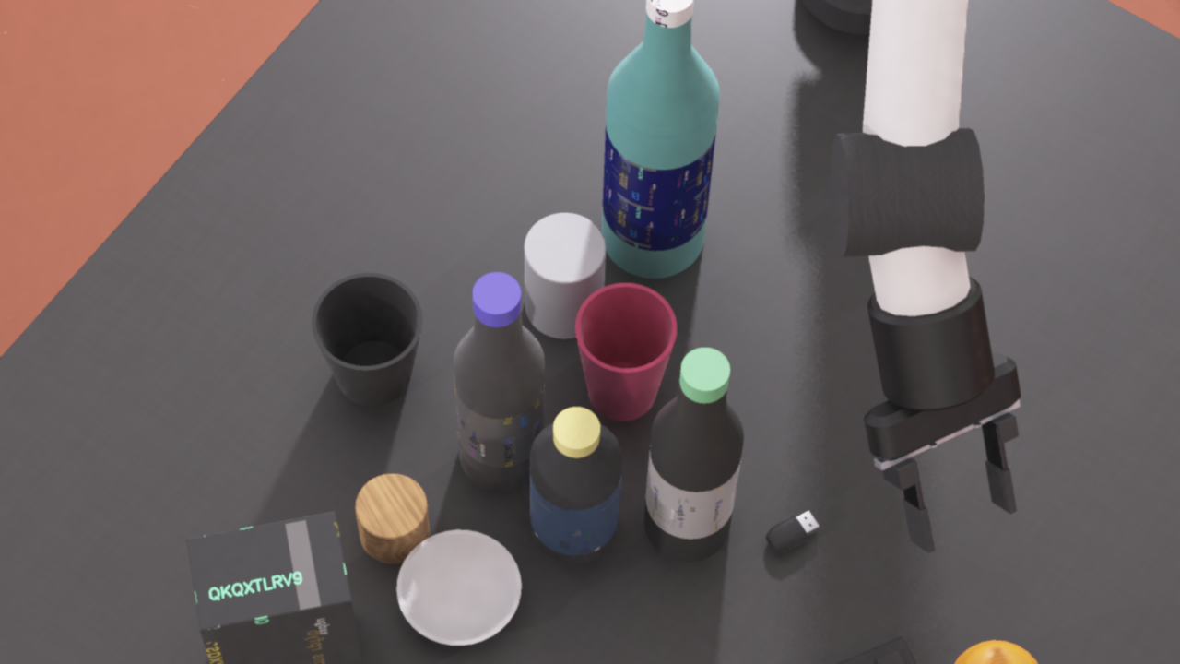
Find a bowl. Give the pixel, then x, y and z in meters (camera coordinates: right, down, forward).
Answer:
(459, 587), at (-0.089, 0.174, 1.748)

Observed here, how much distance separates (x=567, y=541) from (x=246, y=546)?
0.806 ft

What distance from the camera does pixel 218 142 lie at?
6.295 feet

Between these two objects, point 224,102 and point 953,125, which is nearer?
point 953,125

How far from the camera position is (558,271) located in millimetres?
1776

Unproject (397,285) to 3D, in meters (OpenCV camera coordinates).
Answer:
(-0.133, -0.032, 1.775)

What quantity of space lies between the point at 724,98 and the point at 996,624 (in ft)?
1.51

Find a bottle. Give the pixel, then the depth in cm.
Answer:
(694, 462), 163.4 cm

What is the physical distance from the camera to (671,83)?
1677mm

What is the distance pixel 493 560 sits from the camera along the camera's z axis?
5.739 ft

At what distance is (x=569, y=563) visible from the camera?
176.1cm

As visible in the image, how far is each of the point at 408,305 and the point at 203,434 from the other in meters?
0.17

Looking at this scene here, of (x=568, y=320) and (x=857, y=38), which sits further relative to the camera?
(x=857, y=38)

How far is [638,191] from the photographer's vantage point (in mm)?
1768

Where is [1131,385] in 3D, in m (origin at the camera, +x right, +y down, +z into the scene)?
(0.388, 0.038, 1.834)

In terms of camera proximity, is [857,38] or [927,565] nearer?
[927,565]

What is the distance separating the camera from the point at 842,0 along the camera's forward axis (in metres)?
1.95

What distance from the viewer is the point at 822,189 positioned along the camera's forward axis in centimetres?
190.8

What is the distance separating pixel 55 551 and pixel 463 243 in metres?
0.37
